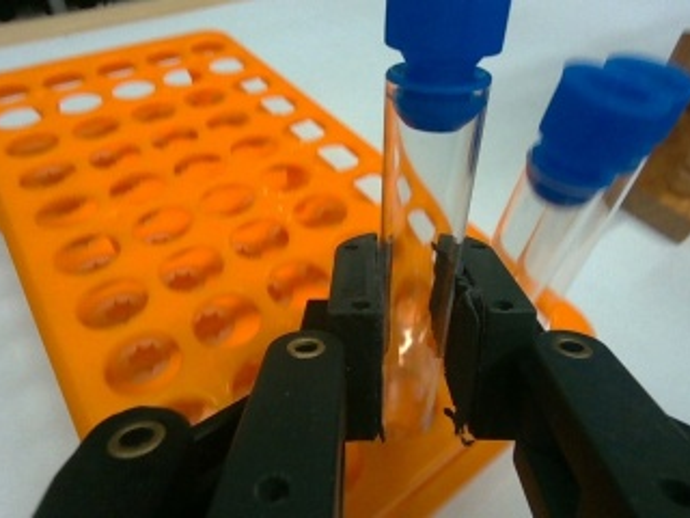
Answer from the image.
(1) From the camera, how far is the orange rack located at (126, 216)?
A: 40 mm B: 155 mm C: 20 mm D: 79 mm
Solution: B: 155 mm
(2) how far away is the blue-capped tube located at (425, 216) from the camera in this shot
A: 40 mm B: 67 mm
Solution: B: 67 mm
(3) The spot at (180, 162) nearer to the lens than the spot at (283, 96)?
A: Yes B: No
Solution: A: Yes
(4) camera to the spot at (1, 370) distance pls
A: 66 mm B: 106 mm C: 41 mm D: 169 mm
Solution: D: 169 mm
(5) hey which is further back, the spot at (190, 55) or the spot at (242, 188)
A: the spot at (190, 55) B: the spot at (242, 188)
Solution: A: the spot at (190, 55)
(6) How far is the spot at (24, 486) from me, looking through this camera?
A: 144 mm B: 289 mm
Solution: A: 144 mm
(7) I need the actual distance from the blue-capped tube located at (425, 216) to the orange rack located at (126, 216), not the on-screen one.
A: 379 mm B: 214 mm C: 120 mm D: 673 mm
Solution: C: 120 mm
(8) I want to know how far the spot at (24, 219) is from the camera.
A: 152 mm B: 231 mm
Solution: A: 152 mm
